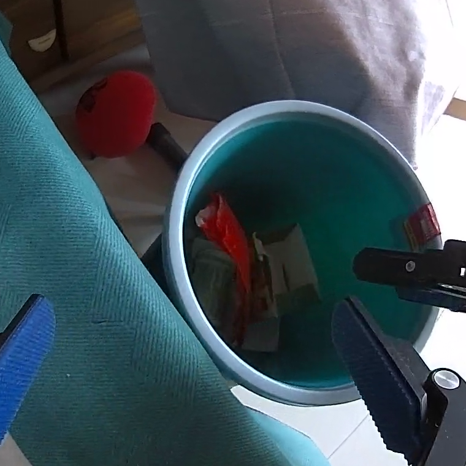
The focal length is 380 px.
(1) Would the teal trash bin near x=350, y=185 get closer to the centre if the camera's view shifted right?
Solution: yes
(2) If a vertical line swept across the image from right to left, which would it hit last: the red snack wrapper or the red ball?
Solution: the red ball
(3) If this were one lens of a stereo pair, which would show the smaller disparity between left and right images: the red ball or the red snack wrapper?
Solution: the red ball
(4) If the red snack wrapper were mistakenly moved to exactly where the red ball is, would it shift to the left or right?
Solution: left
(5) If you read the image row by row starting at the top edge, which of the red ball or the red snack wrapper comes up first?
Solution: the red ball
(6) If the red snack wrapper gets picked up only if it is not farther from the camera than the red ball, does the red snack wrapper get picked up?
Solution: yes
